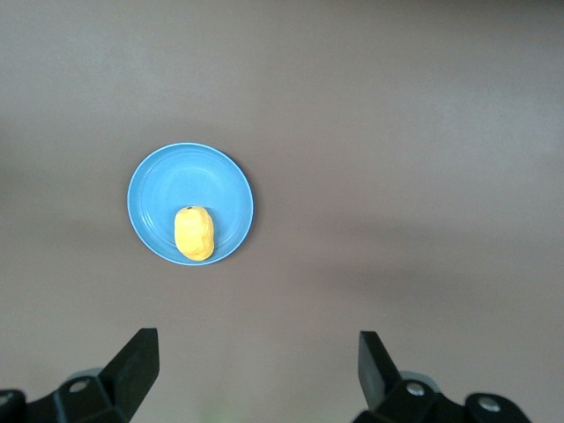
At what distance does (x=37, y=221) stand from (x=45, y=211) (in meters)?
0.023

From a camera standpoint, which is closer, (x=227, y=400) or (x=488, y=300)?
(x=488, y=300)

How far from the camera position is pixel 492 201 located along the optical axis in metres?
0.563

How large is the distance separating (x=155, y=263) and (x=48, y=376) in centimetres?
31.1

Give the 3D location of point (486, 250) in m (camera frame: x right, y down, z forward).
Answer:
(0.347, 0.065, 0.580)

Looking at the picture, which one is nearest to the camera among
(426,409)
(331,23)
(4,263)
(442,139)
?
(426,409)

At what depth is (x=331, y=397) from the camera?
2.102 ft

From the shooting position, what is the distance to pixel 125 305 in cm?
59.9

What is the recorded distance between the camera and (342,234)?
0.573 m

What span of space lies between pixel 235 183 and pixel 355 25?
0.300m

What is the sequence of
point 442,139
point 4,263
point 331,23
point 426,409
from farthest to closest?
point 4,263 → point 442,139 → point 331,23 → point 426,409

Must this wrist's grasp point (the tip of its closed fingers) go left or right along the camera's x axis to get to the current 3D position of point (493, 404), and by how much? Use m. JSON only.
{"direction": "right", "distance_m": 0.069}

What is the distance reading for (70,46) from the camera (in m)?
0.508

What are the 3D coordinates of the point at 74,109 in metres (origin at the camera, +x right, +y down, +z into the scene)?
(-0.328, -0.161, 0.528)

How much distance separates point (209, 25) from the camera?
50.4cm

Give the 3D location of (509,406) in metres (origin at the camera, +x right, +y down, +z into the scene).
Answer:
(0.063, 0.054, 0.094)

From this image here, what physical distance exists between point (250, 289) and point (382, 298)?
23.2 centimetres

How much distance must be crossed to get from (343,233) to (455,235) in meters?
0.191

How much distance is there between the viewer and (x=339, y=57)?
1.690 feet

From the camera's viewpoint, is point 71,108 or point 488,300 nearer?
point 71,108

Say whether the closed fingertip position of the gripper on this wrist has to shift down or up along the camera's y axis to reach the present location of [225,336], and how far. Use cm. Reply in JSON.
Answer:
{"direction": "down", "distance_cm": 16.2}

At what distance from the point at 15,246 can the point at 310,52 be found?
1.913ft

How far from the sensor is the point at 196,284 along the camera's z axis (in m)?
0.591

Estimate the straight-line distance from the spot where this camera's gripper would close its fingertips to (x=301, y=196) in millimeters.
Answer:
407

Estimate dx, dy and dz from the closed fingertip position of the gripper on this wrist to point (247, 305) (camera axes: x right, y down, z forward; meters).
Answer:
(-0.054, 0.103, 0.436)

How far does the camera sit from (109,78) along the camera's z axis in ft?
1.700

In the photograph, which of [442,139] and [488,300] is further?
[488,300]
